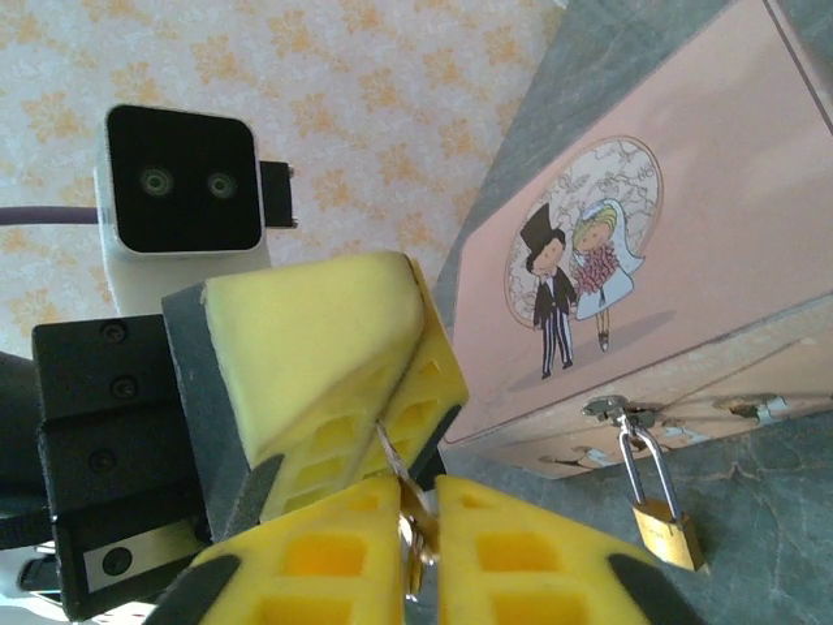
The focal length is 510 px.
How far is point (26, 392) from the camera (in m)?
0.172
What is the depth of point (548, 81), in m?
0.598
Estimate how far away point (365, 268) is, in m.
0.085
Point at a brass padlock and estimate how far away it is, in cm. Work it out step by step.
Location: (667, 527)
Endpoints: (630, 420), (679, 565)
Apparent size = √((679 − 630)² + (565 − 420)²) = 153 px
True size ≈ 7.4 cm
Depth = focal length × true size ÷ apparent size = 510 × 7.4 ÷ 153 = 24.7 cm
